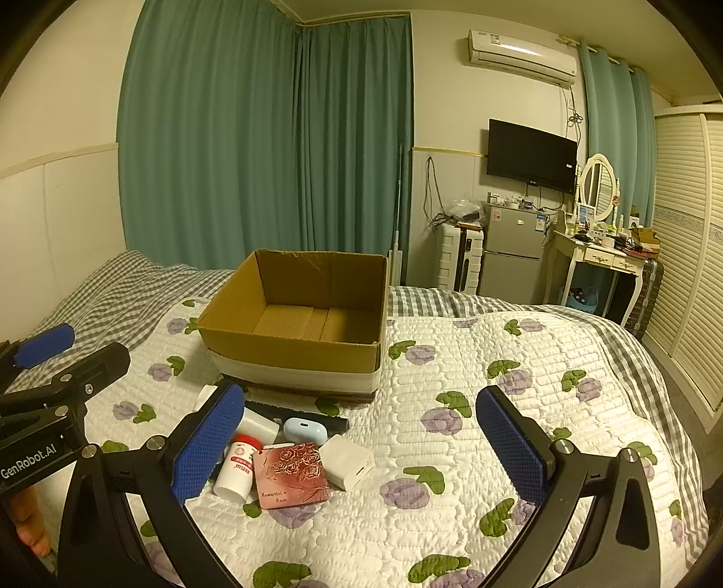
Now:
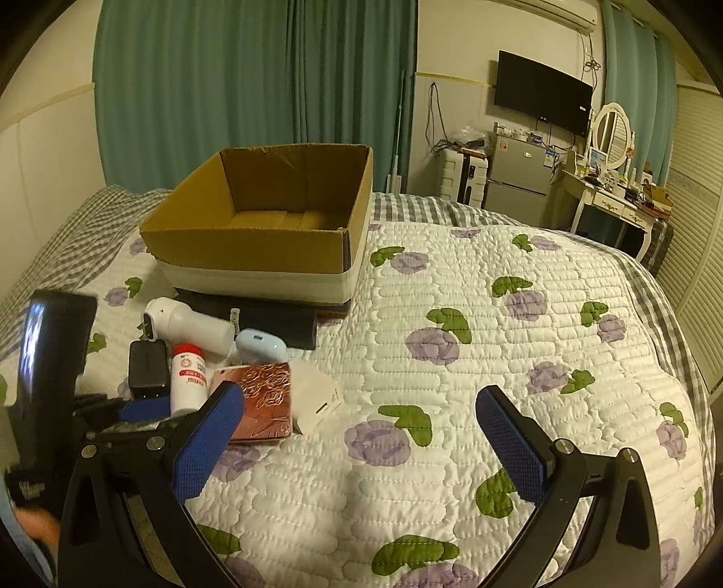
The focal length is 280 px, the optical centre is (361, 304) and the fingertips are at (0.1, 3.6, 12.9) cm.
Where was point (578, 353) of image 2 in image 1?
[559, 414]
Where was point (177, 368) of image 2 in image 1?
[230, 455]
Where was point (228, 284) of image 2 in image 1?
[274, 377]
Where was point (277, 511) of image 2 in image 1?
[337, 544]
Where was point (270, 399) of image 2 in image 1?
[309, 473]
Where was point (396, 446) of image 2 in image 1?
[419, 495]
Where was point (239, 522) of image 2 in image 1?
[307, 555]
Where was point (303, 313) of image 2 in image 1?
[337, 400]
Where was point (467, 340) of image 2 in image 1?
[468, 415]
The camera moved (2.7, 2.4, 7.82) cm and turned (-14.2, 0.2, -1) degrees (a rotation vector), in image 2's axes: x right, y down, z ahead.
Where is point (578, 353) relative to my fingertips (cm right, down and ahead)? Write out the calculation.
Match in image 1: (559, 414)
Lens distortion: too large to triangulate
Estimated depth ≈ 21.8 cm
Right of the camera ≈ 22.1 cm
Down from the camera ≈ 5.0 cm
From the fingertips = (right, down, depth) − fingertips = (22.1, 5.0, 21.8) − (0.1, 3.6, 12.9) = (22.0, 1.4, 8.9) cm
Between the fingers? no
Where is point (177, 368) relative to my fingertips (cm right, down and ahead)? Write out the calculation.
Match in image 1: (230, 455)
Lens distortion: too large to triangulate
Estimated depth ≈ 20.5 cm
Right of the camera ≈ -16.4 cm
Down from the camera ≈ 5.8 cm
From the fingertips = (right, down, depth) − fingertips = (-16.4, 5.8, 20.5) − (0.1, 3.6, 12.9) = (-16.5, 2.2, 7.6) cm
Between the fingers? no
